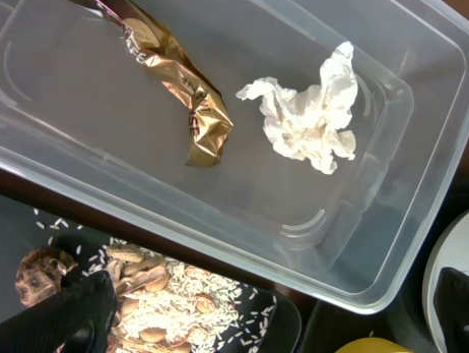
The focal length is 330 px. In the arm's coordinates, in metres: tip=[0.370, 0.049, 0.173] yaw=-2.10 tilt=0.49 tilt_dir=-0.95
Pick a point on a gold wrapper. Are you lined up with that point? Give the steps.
Gold wrapper: at (156, 49)
Spot straight below the gripper: (229, 209)
Offset right in the picture ≈ -0.054 m
Offset up in the picture ≈ 0.116 m
Picture right, in the arm's axes = (cos(yaw), sin(yaw)) = (cos(-2.10), sin(-2.10)) = (-0.505, -0.863)
Picture up, in the arm's axes = (-sin(yaw), cos(yaw)) = (0.863, -0.505)
Move = offset right × picture right + offset up × picture up = -0.054 × (-0.505, -0.863) + 0.116 × (0.863, -0.505) = (0.127, -0.012) m
Target = tip + move = (0.370, 0.049) + (0.127, -0.012) = (0.497, 0.037) m
Distance to move = √(0.127² + (-0.012)²) = 0.128 m
Lined up (within 0.02 m)? 0.128 ≥ 0.02, so no
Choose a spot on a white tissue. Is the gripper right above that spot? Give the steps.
White tissue: at (308, 114)
Spot straight below the gripper: (229, 209)
Offset right in the picture ≈ 0.052 m
Offset up in the picture ≈ 0.073 m
Picture right, in the arm's axes = (cos(yaw), sin(yaw)) = (cos(-2.10), sin(-2.10)) = (-0.505, -0.863)
Picture up, in the arm's axes = (-sin(yaw), cos(yaw)) = (0.863, -0.505)
Move = offset right × picture right + offset up × picture up = 0.052 × (-0.505, -0.863) + 0.073 × (0.863, -0.505) = (0.037, -0.082) m
Target = tip + move = (0.370, 0.049) + (0.037, -0.082) = (0.407, -0.033) m
Distance to move = √(0.037² + (-0.082)²) = 0.090 m
Lined up (within 0.02 m)? 0.090 ≥ 0.02, so no
